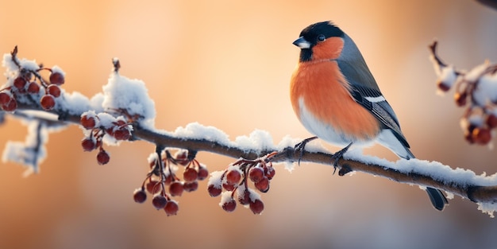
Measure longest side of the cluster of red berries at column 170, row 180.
approximately 4.7 cm

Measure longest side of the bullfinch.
approximately 16.1 cm

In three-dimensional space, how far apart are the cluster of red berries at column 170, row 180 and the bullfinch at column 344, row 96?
approximately 14.3 cm

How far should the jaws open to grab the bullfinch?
approximately 6.1 cm

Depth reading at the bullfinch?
approximately 54.4 cm

